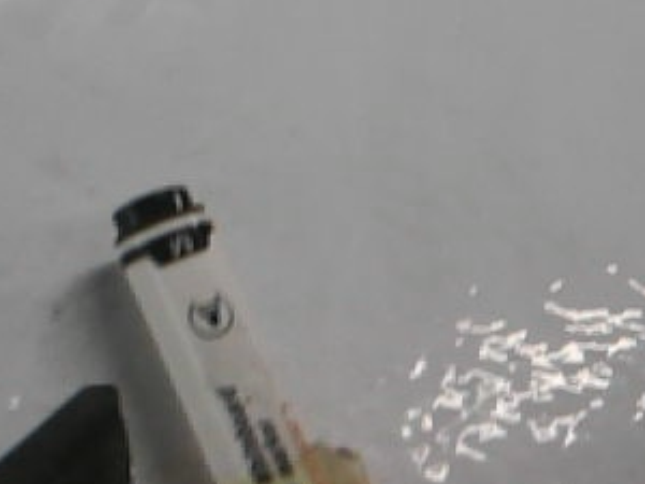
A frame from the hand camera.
<question>For this image, determine the depth of the surface at (x=231, y=57).</question>
<answer>199 mm</answer>
<question>Could you estimate how far the surface at (x=553, y=465) is from the camera?</question>
<answer>209 mm</answer>
<question>Can you see the marker? Answer yes or no.</question>
<answer>yes</answer>
